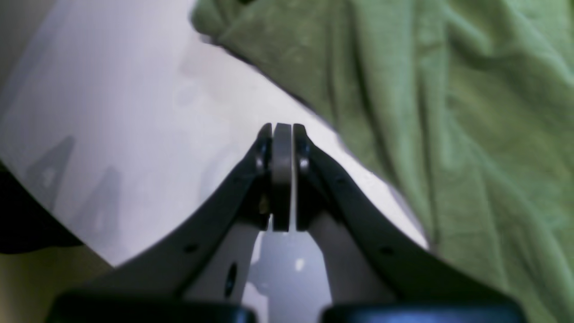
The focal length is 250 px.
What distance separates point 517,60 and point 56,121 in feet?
1.512

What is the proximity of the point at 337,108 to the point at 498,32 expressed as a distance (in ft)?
0.341

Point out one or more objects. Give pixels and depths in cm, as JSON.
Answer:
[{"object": "wrinkled green fabric", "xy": [449, 134], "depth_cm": 15.3}]

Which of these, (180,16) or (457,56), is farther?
(180,16)

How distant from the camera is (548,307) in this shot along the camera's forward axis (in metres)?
0.149

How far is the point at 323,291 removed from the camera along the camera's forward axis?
196mm

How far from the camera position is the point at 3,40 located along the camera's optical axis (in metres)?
0.360

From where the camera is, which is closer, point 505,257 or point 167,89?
point 505,257

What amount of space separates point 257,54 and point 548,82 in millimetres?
191

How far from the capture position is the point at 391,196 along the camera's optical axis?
18.2cm

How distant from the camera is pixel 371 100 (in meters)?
0.149

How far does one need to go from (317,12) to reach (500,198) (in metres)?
0.157

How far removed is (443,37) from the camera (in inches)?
6.00

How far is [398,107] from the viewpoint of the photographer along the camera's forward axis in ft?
0.484

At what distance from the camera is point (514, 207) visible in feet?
0.459

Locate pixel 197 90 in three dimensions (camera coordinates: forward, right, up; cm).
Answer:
(24.3, -8.9, 7.1)

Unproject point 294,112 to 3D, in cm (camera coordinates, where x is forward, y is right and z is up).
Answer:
(21.1, 0.6, 4.2)
